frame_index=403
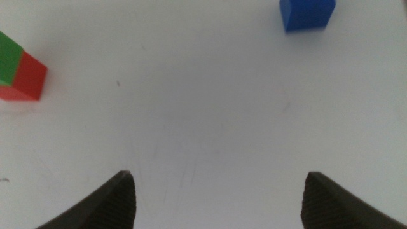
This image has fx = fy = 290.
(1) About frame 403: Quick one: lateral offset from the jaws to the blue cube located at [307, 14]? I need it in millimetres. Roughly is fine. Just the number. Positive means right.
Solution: 114
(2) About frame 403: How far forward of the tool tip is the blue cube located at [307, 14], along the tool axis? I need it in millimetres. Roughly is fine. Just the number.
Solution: 260
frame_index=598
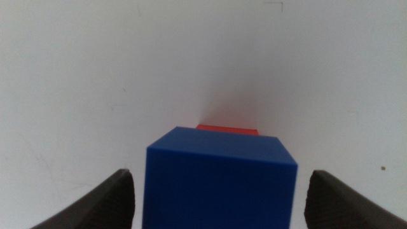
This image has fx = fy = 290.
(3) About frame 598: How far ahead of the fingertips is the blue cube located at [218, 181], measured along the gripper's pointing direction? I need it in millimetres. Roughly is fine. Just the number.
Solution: 19
